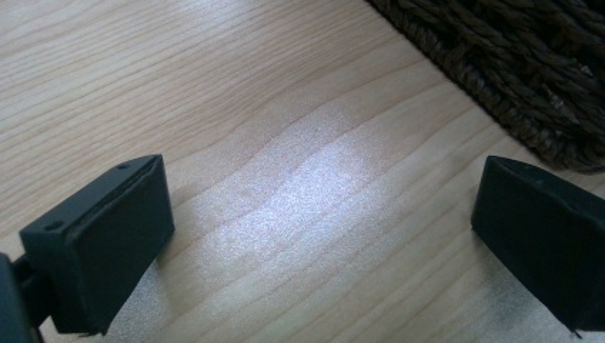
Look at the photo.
Calculate the distance from point <561, 299> to point <256, 69>.
1. 188 millimeters 2. 68 millimeters 3. 113 millimeters 4. 41 millimeters

3. 113 millimeters

Give the depth of point <561, 299> relative to the camera.
1. 63 millimeters 2. 205 millimeters 3. 114 millimeters

1. 63 millimeters

I'm wondering how far point <454, 72> is from point <189, 300>.
1. 60 millimeters 2. 119 millimeters 3. 479 millimeters 4. 239 millimeters

2. 119 millimeters

